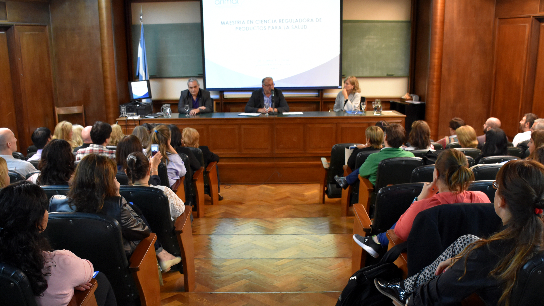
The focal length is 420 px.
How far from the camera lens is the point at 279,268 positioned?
3.13m

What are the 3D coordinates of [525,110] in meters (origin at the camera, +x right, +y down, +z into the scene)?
(4.12, -0.69, 6.75)

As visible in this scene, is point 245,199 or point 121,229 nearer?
point 121,229

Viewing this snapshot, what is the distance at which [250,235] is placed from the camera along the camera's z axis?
3.85 metres

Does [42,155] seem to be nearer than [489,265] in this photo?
No

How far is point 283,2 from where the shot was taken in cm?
740

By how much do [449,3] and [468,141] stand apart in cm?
386

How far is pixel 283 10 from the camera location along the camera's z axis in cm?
743

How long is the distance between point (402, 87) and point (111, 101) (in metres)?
5.36

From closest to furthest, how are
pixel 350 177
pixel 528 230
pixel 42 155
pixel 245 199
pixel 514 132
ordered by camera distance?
pixel 528 230
pixel 42 155
pixel 350 177
pixel 245 199
pixel 514 132

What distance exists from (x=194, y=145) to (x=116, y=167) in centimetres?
208

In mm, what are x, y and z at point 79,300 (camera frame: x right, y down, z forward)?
(-752, 576, 1627)

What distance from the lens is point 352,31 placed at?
769cm

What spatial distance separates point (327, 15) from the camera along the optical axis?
24.2 ft

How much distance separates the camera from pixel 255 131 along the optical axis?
571 centimetres

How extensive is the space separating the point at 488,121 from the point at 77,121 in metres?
6.44

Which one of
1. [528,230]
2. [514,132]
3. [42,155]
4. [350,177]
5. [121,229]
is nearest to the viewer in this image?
[528,230]

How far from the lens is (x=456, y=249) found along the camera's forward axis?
1580 millimetres

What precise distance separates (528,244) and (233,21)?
6888 millimetres

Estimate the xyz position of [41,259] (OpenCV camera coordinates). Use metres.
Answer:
(-0.83, 0.38, 1.50)

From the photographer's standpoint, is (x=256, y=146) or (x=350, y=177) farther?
(x=256, y=146)

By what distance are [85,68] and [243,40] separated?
2.79 m

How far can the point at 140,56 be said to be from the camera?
757cm
